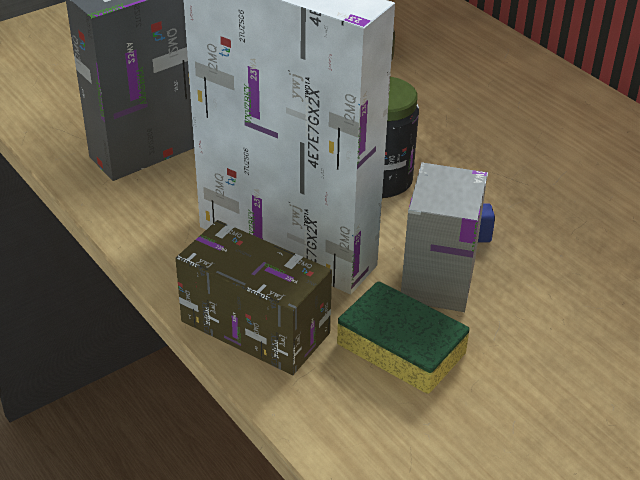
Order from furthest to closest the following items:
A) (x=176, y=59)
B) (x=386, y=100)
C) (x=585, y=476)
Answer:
(x=176, y=59) > (x=386, y=100) > (x=585, y=476)

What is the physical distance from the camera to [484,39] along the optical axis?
149.1cm

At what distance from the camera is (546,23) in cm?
145.6

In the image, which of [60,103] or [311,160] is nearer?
[311,160]

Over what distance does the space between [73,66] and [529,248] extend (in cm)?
64.5

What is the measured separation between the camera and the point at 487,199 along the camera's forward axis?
4.023ft

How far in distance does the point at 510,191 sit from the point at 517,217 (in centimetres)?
4.6

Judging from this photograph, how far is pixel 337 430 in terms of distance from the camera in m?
0.97

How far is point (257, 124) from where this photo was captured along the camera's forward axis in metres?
1.04

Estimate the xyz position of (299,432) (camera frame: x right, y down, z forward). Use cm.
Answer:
(-1.8, 17.1, 97.1)

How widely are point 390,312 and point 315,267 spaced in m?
0.09

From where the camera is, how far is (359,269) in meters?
1.10

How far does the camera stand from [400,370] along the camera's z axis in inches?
39.79

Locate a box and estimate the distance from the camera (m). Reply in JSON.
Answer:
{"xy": [293, 123], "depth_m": 1.013}

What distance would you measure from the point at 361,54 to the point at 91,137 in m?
0.43

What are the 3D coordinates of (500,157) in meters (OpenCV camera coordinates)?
(0.212, -0.097, 1.286)

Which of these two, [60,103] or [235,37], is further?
[60,103]

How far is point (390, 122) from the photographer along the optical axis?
3.792 ft
